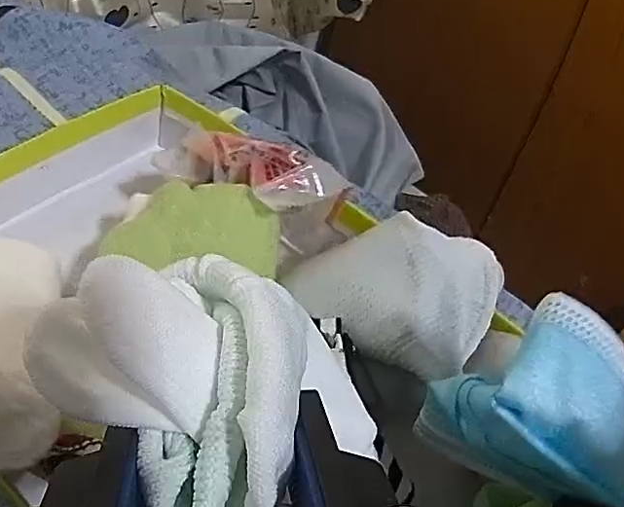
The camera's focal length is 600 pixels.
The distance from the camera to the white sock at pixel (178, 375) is 95 mm.
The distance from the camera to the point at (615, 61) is 732 mm.
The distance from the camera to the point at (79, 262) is 220 mm.
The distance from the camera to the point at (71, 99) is 287 mm.
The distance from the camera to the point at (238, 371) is 101 mm.
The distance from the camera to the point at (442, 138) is 986 mm.
